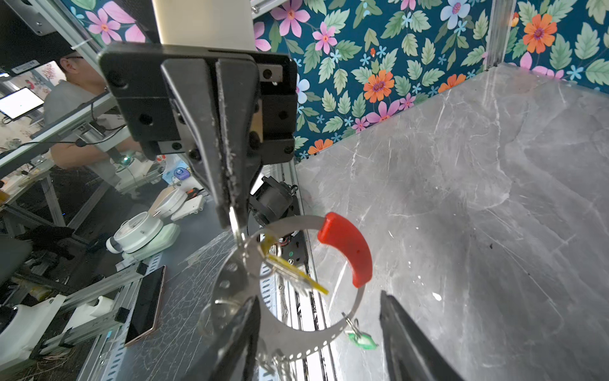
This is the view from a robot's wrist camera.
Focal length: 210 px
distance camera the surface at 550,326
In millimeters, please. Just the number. 275
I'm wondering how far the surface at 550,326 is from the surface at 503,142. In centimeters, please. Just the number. 34.7
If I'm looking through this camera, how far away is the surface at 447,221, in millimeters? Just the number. 411
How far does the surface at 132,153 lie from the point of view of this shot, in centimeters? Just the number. 106.7
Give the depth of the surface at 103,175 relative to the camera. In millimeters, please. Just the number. 1040
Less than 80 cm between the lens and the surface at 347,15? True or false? True
